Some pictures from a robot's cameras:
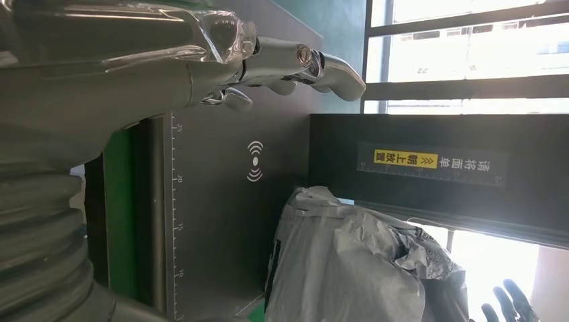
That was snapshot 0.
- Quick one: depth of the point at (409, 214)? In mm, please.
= 388
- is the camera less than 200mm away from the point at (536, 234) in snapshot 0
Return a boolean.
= False
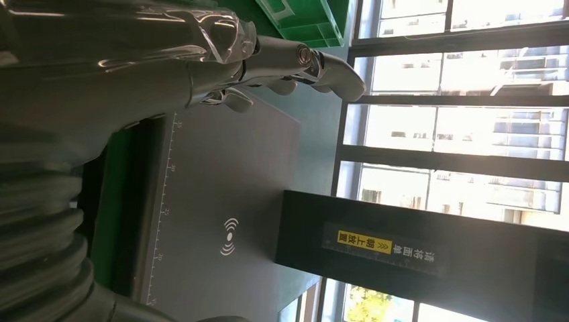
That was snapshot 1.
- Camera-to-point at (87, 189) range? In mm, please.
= 237
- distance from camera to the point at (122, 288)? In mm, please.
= 256
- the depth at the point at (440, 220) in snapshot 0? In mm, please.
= 367
